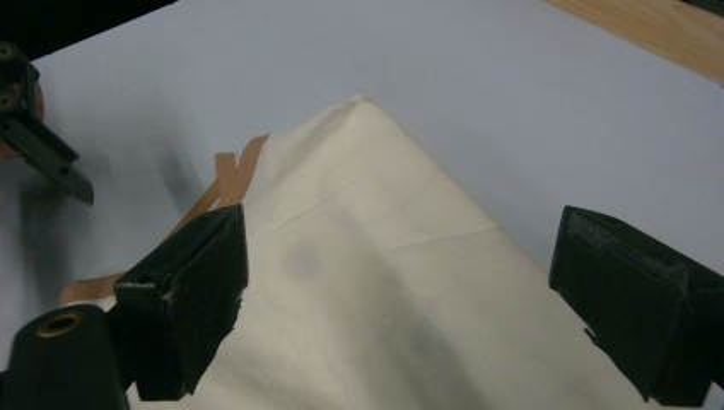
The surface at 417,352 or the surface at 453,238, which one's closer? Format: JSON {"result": "surface at 417,352"}
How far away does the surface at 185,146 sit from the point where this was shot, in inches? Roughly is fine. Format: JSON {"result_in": 10}
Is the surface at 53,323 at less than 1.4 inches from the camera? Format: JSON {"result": false}
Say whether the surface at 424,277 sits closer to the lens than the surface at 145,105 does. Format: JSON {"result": true}
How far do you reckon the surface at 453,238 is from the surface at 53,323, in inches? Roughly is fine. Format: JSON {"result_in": 6}
